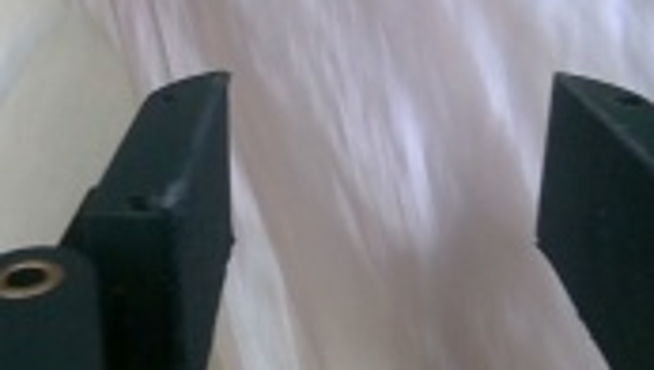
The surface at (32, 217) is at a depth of 30.7 cm.
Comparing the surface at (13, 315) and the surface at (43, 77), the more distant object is the surface at (43, 77).
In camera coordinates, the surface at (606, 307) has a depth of 9.1 cm.
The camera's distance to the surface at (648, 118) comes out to 9.0 cm.
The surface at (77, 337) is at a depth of 6.1 cm.
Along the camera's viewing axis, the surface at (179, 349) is 7.8 cm out.
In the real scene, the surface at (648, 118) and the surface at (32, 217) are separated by 26.1 cm, point to point.
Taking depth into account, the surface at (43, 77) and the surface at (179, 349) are 27.5 cm apart.
